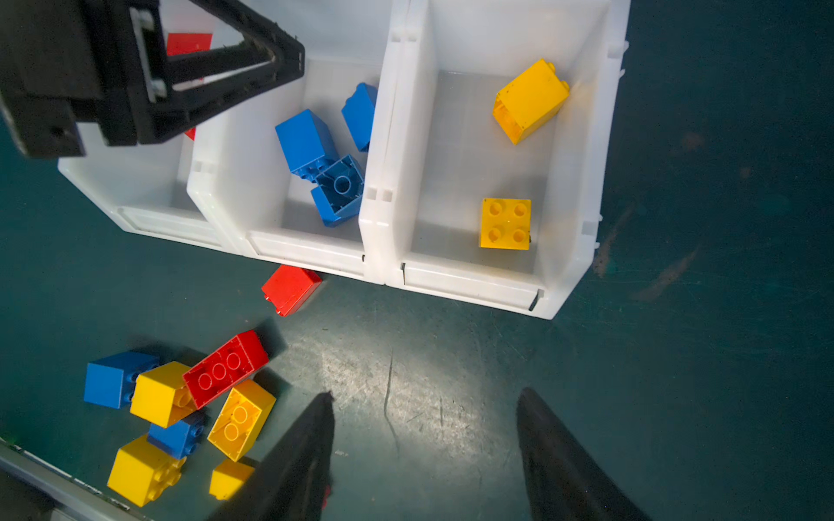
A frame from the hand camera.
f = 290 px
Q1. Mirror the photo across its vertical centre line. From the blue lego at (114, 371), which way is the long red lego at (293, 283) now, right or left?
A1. left

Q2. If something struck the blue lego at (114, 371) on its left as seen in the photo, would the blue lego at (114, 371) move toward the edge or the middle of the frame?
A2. the middle

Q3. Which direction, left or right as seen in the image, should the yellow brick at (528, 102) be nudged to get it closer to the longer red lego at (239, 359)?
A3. left

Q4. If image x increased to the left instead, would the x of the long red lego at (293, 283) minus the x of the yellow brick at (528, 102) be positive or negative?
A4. positive

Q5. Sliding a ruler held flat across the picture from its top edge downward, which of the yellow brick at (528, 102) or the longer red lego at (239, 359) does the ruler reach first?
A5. the yellow brick

